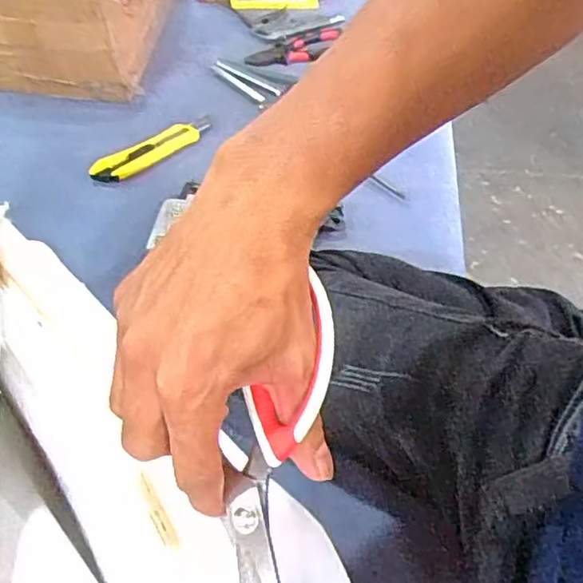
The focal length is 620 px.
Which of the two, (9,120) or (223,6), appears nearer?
(9,120)

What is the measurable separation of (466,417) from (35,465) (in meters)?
0.27

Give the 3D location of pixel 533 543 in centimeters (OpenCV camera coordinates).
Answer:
(15.0, 15.6, 38.2)

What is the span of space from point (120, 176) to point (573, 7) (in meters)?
0.55

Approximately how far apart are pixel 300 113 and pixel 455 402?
0.25 meters

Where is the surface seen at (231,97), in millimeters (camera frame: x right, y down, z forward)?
(-81, -260, 826)

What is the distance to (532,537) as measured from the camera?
383 millimetres

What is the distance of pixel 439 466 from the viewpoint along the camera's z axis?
43.5 centimetres

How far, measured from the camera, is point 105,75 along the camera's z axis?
79.0 centimetres

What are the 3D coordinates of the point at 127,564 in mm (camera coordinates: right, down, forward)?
(-81, 134, 304)

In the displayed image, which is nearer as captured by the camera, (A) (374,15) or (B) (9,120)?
(A) (374,15)

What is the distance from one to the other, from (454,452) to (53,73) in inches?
27.04

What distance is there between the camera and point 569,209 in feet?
5.81

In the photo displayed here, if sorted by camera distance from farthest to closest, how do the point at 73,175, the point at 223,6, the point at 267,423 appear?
the point at 223,6, the point at 73,175, the point at 267,423

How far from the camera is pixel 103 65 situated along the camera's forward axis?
776 millimetres

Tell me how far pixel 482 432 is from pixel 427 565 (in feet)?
0.46

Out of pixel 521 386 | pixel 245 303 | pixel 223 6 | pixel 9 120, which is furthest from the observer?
pixel 223 6

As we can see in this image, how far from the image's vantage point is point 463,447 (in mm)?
420

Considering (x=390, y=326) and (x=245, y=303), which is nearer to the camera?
(x=245, y=303)

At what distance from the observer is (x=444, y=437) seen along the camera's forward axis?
0.43 meters

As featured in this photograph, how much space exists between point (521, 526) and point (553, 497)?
3.2cm

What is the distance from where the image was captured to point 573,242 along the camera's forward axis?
1677 mm

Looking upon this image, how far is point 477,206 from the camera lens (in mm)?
1759
